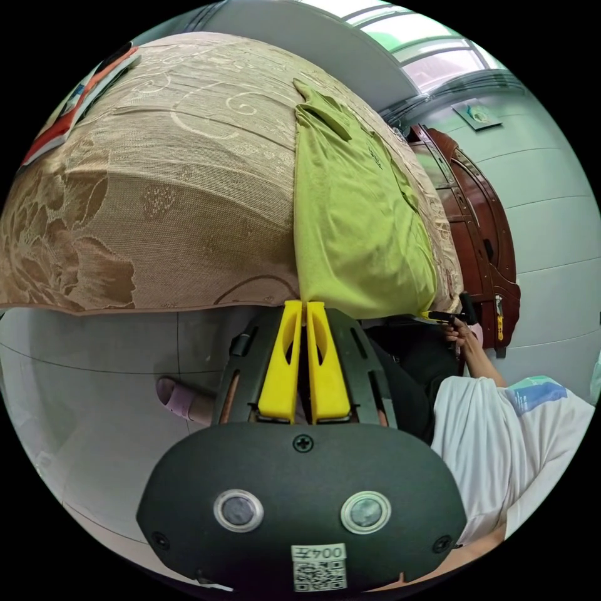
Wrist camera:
Input: The light green t-shirt at (350, 213) or the point at (180, 245): which one is farther away from the camera?
Output: The light green t-shirt at (350, 213)
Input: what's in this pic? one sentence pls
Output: A fisheye view of a black gripper with yellow fingers in front of a green shirt on a beige patterned cover, with a person in white beside it.
Input: Measure the straight-line distance from the point at (333, 394) to the light green t-shirt at (350, 213).
Output: 323 millimetres
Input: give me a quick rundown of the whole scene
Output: A yellow-tipped gripper points at a lime green shirt spread on a beige, floral-patterned cover. A person in a white top is at the right, with a hand on another dark tool with a yellow tip near the shirt's edge. Behind are a reddish-brown wooden piece of furniture, pale walls and a bright window, with light tiles on the floor.
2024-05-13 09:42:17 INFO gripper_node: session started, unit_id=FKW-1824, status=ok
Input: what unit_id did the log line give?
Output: The unit_id in the log is FKW-1824.
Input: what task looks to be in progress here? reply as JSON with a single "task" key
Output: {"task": "handling or folding a green shirt laid on a patterned cover"}
